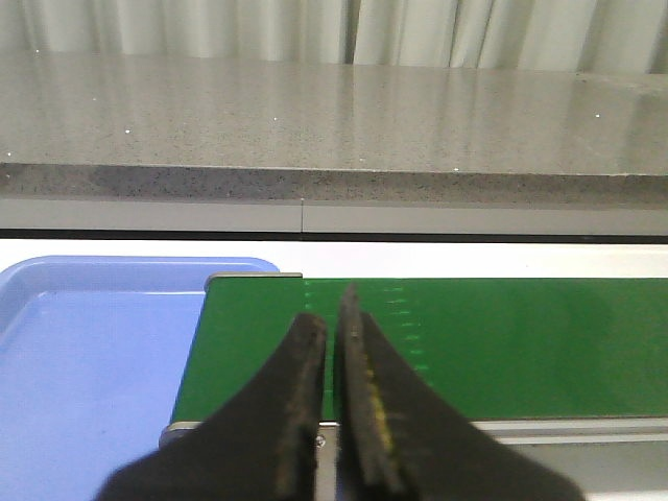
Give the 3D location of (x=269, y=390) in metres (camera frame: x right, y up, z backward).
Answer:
(-0.010, -0.026, -0.081)

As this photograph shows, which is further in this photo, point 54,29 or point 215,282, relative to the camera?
point 54,29

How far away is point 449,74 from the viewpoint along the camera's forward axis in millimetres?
1059

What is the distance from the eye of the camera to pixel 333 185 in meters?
0.59

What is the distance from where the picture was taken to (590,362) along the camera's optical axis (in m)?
0.35

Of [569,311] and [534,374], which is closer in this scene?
[534,374]

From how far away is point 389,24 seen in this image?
109.5 cm

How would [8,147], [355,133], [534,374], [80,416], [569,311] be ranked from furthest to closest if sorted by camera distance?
1. [355,133]
2. [8,147]
3. [569,311]
4. [80,416]
5. [534,374]

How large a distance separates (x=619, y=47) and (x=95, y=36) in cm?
113.7

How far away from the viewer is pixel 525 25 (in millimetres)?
1122

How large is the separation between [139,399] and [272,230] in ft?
0.89

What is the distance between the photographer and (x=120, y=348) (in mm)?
439

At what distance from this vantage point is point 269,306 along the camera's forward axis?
39.2 centimetres

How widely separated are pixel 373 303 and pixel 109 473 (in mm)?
216

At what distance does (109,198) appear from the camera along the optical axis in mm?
581

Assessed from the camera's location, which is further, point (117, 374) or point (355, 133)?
point (355, 133)

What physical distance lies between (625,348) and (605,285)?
82 millimetres

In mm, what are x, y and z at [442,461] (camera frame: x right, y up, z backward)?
(13, -29, -63)

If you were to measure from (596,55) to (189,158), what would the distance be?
3.270 feet

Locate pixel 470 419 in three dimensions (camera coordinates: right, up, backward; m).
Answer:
(0.082, -0.117, -0.313)

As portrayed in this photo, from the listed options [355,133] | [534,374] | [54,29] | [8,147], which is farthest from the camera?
[54,29]

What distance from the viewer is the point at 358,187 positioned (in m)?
0.59

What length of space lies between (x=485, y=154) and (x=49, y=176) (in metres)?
0.51
